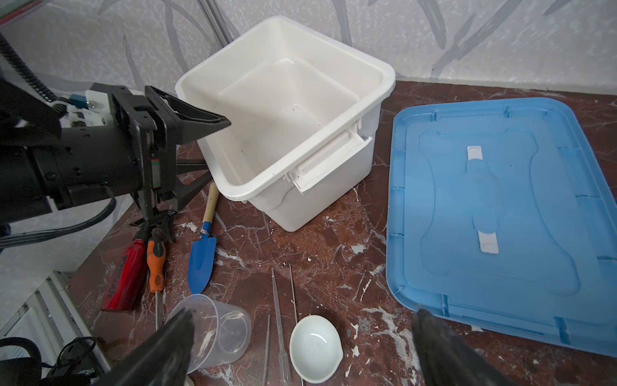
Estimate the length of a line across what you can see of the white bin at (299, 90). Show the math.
Physical size ≈ 24.1 cm
Edges: (211, 172), (374, 58)
Apparent size = √((374 − 211)² + (172 − 58)²) = 199 px
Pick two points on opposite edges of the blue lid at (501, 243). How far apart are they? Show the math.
Physical size ≈ 33.8 cm
Edges: (501, 99), (501, 332)
Apparent size = 332 − 99 = 233 px
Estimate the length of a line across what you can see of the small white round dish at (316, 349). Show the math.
Physical size ≈ 6.6 cm
Edges: (290, 354), (340, 343)
Apparent size = √((340 − 290)² + (354 − 343)²) = 51 px
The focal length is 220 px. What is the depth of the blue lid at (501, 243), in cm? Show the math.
Distance = focal length × physical size / apparent size = 220 × 33.8 / 233 = 31.9 cm
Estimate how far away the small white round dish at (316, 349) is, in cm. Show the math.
Distance = focal length × physical size / apparent size = 220 × 6.6 / 51 = 28.5 cm
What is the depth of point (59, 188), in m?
0.155
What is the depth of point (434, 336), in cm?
7.8
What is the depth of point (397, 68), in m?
0.506
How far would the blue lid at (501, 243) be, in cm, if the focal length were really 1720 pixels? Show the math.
Distance = focal length × physical size / apparent size = 1720 × 33.8 / 233 = 249.5 cm
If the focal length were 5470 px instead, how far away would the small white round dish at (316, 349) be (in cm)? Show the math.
Distance = focal length × physical size / apparent size = 5470 × 6.6 / 51 = 707.9 cm
